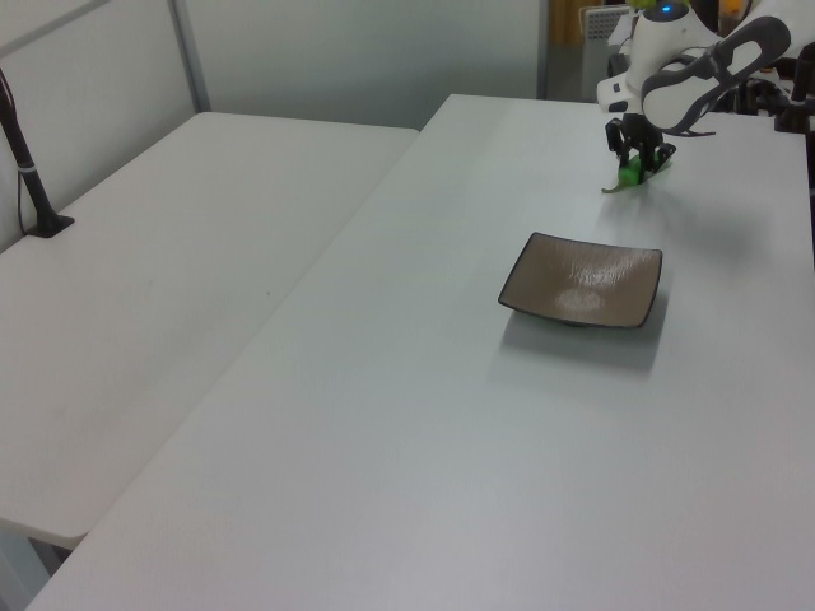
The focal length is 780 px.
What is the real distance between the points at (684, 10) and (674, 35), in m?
0.04
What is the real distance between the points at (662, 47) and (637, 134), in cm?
18.8
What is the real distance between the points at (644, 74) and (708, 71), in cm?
18.1
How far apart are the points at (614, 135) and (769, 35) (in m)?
0.45
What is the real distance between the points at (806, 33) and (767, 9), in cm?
6.0
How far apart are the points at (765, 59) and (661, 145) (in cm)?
35.7
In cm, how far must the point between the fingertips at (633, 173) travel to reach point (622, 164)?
3.0
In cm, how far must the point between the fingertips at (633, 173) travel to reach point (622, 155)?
5.0
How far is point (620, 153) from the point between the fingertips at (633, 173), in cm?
5.5
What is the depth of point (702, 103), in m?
1.16
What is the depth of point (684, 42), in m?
1.22
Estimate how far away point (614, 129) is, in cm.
146.7
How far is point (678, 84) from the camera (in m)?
1.16
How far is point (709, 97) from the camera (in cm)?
114.1
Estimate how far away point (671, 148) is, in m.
1.41
